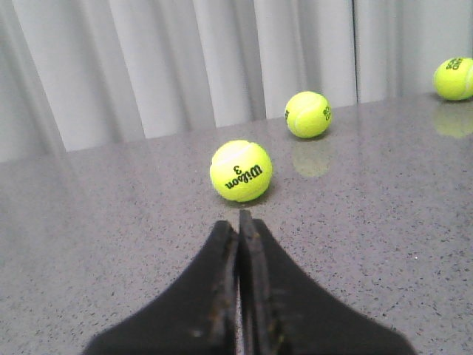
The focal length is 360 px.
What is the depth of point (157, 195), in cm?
45.5
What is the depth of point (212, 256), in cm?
9.4
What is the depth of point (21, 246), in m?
0.40
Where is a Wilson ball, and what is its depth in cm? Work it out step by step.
Position in the image: (240, 166)
Opposite edges: (211, 165), (270, 177)
Span in pixels = √((270 − 211)² + (177 − 165)²) = 60 px
Real span ≈ 6.4 cm
Depth = focal length × real span / span in pixels = 360 × 6.4 / 60 = 38.4 cm
